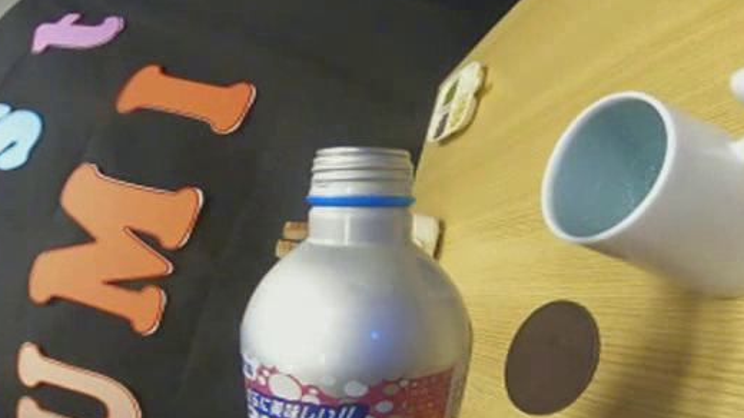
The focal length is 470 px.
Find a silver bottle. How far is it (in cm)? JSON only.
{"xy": [354, 365], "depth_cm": 9.9}
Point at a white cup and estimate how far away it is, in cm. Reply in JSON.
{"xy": [677, 191], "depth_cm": 10.9}
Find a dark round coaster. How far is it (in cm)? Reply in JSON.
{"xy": [551, 357], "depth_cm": 25.5}
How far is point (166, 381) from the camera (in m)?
0.796
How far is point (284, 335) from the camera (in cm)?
10.4
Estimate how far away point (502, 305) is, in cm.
33.7
